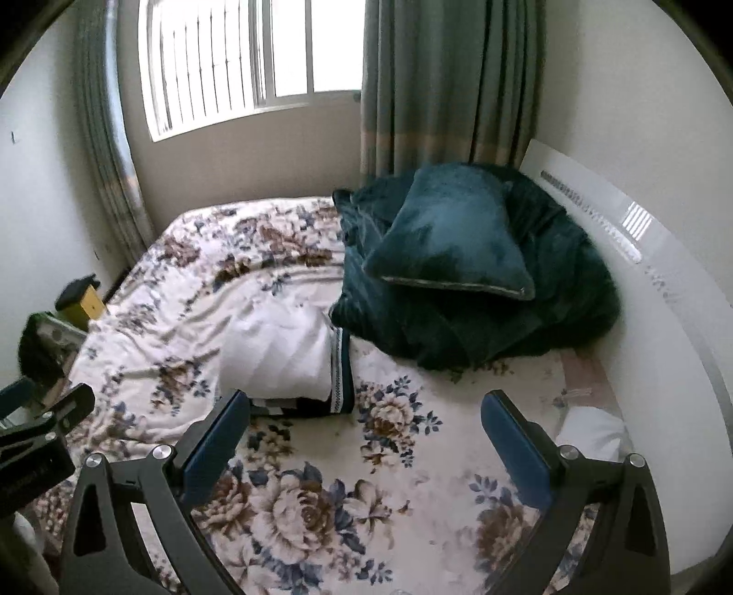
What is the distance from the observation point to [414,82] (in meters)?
1.045

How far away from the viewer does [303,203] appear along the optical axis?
132.1cm

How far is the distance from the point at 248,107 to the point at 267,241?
3.573ft

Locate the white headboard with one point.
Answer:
(642, 284)

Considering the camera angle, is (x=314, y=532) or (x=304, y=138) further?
(x=304, y=138)

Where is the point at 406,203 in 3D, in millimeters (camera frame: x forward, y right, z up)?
(851, 127, 335)

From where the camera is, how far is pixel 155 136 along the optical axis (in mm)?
1234

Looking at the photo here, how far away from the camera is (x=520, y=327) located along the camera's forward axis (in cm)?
63.9

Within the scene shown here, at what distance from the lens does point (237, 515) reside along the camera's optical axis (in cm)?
41.4

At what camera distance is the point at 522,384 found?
0.659 m

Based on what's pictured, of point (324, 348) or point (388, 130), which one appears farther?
point (388, 130)

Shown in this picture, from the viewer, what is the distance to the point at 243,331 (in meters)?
0.574

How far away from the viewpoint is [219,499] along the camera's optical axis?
429mm

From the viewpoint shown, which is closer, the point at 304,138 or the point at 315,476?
the point at 315,476

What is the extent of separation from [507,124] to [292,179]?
1.296 m

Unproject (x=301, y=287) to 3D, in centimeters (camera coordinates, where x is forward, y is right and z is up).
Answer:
(89.7, -21.2, 6.8)

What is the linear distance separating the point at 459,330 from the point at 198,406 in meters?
0.666

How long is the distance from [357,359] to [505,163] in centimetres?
137.9
